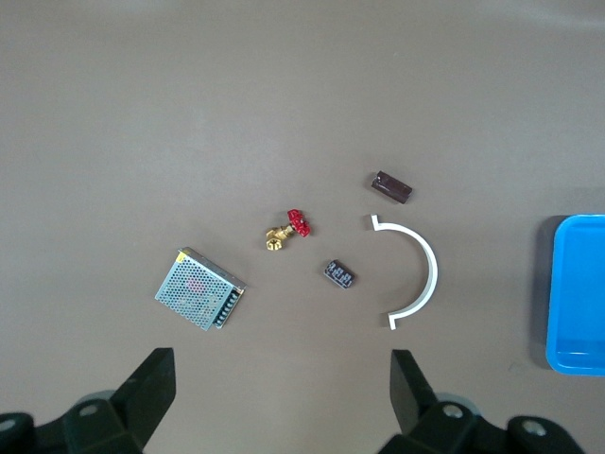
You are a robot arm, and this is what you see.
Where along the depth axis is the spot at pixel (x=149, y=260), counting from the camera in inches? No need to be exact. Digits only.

26

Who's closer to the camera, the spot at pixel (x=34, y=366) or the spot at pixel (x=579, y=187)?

spot at pixel (x=579, y=187)

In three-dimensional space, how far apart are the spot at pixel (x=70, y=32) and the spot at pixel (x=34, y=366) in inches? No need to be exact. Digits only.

25

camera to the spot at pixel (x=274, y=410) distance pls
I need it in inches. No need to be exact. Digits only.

27

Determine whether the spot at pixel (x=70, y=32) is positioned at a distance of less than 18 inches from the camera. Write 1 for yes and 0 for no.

0

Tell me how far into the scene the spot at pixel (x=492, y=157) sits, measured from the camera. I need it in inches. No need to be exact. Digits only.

24

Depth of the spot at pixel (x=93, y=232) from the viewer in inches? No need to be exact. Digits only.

27

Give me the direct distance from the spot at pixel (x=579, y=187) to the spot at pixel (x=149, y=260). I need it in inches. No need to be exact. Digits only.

29

